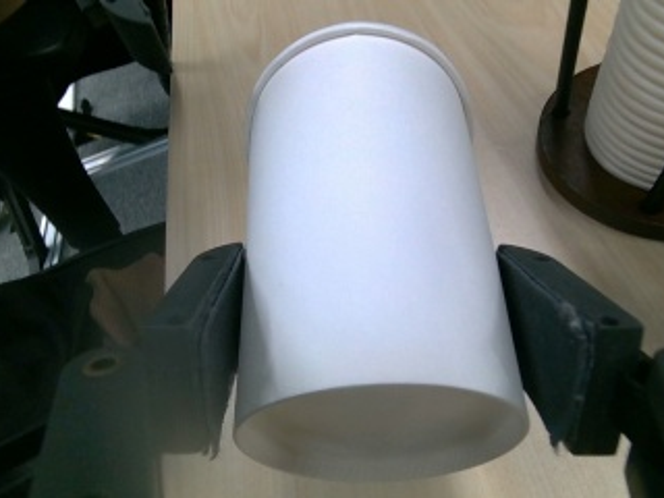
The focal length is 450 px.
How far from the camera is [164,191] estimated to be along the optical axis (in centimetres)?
119.9

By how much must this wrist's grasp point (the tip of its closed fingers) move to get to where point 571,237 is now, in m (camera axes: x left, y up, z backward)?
(-0.098, 0.011, -0.088)

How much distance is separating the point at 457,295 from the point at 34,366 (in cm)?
30.6

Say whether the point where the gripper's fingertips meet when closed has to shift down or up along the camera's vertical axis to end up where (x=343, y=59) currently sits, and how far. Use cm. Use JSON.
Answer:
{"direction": "up", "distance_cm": 4.6}

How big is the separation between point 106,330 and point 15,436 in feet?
0.27

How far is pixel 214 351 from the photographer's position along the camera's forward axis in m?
0.07

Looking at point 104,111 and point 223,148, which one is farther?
point 104,111

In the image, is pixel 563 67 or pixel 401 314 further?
pixel 563 67

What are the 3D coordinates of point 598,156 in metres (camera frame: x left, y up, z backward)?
(-0.119, 0.041, -0.201)

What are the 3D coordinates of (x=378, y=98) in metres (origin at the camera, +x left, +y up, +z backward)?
(-0.009, 0.029, -0.088)

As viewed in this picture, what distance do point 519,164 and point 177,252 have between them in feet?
0.62

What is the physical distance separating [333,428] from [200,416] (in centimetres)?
2.1

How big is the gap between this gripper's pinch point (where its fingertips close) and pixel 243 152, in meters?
0.19

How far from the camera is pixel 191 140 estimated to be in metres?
0.30

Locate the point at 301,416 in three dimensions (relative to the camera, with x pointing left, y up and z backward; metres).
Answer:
(0.004, -0.025, -0.067)

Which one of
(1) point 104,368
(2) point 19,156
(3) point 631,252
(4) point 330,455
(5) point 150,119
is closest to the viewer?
(1) point 104,368

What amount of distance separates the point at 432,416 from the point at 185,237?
21.5 cm

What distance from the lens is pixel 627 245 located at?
0.629 feet

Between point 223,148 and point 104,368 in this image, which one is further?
point 223,148

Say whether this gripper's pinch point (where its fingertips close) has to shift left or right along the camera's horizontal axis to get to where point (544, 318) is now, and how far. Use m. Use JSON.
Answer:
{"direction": "right", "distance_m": 0.025}

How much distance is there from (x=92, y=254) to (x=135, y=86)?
126.3 centimetres

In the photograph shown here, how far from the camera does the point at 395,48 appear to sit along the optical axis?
0.10m

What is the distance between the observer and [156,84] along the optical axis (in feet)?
4.89

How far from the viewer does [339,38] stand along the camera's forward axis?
0.10m

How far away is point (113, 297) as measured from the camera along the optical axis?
1.110ft

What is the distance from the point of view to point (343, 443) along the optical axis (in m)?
0.08

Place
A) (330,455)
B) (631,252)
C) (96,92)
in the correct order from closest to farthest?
(330,455), (631,252), (96,92)
